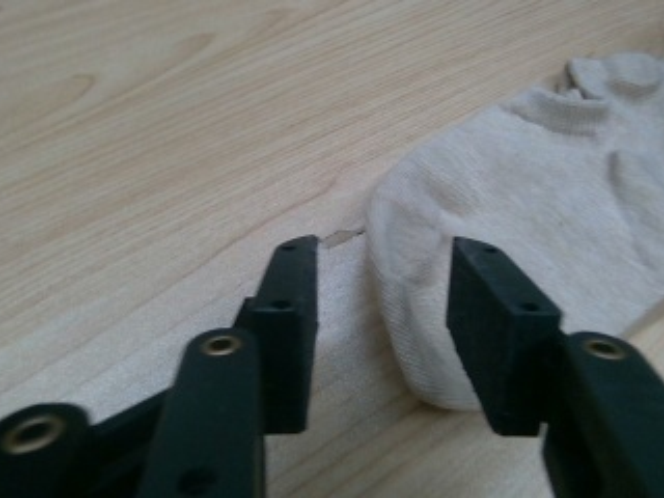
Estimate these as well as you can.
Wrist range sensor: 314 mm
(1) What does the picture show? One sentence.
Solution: A dark two-fingered gripper is positioned over a light-coloured knitted fabric item, which looks like a sock, on a pale wood-grain surface.
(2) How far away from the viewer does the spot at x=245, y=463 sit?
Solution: It's 5cm away.
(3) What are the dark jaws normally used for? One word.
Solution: Gripping
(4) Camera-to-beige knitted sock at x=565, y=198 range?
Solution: Approximately 14cm.
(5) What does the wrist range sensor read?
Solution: 314 mm
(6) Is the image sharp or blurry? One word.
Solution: Blurry
